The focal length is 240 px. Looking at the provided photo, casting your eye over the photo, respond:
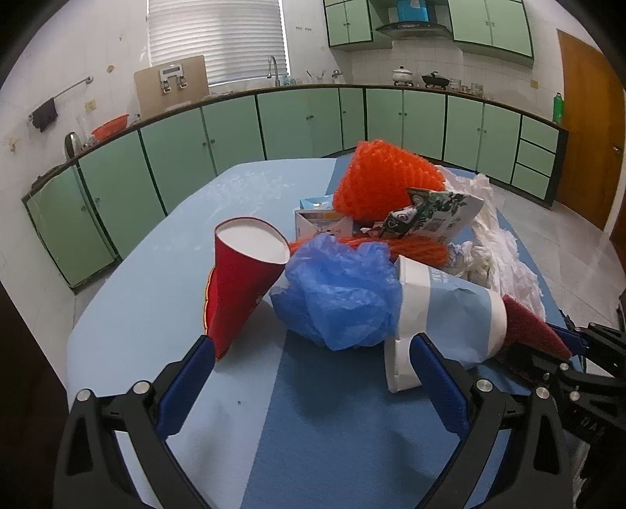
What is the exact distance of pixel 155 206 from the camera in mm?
1262

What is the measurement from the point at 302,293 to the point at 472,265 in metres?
0.154

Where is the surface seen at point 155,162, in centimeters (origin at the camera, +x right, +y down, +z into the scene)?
(-97.8, -64.7, 114.8)

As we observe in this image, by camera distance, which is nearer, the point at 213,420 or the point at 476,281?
the point at 213,420

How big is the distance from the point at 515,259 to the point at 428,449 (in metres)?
0.155

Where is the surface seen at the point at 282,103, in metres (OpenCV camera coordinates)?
(-0.239, -1.270, 1.553)

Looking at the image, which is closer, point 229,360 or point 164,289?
point 229,360

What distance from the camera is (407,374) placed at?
4.83 inches

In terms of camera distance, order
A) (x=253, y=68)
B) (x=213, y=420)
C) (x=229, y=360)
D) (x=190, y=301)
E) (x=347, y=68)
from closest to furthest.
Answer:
(x=213, y=420) → (x=229, y=360) → (x=190, y=301) → (x=253, y=68) → (x=347, y=68)

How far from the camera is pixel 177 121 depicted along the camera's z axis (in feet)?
3.666

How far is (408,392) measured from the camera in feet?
0.439

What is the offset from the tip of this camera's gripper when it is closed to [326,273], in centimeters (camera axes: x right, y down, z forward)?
(0.6, -3.1, -1.5)

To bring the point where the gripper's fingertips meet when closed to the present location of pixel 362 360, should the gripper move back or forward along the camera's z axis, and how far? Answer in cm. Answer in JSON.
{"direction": "forward", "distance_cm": 2.7}

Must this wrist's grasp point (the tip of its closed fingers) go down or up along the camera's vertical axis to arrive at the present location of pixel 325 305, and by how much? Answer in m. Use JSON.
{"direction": "up", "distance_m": 0.018}

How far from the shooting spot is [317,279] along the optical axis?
0.371 feet

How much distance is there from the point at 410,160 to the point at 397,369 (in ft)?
0.483

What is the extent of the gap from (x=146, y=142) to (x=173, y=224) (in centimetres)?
124.0

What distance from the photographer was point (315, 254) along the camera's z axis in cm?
12.4

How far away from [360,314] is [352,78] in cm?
348.1

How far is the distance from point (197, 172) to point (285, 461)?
167.4 cm

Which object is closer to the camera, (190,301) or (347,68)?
(190,301)

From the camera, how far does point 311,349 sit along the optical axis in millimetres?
168

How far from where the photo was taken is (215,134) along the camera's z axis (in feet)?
4.431

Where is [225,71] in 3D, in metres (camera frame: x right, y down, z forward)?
(-0.783, -1.750, 1.511)

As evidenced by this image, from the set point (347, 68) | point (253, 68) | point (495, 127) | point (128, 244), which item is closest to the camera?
point (128, 244)

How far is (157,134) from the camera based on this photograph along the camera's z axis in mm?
1068

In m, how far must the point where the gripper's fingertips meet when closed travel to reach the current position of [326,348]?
0.046
